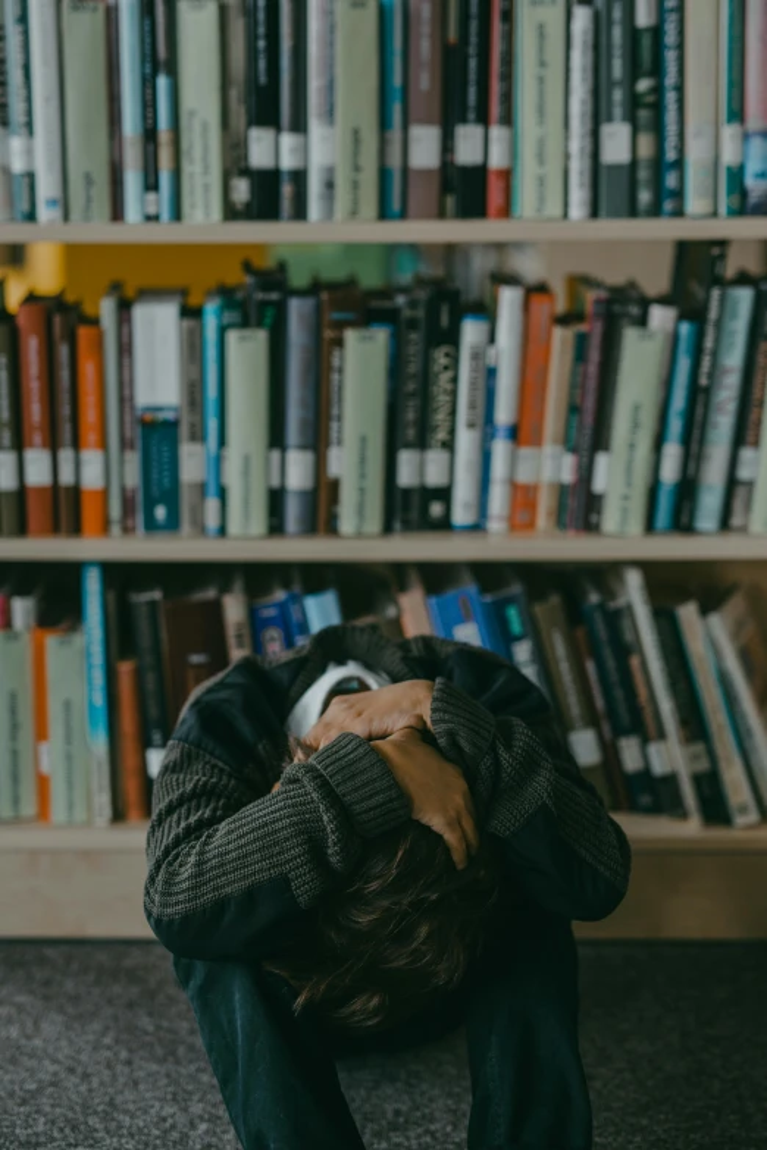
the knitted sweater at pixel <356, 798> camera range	146.0 centimetres.
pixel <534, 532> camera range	185.8 centimetres.
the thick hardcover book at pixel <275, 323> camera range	178.4 centimetres.
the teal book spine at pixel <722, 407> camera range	181.8 centimetres.
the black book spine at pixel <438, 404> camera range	180.9 centimetres.
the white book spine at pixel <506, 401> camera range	180.9 centimetres.
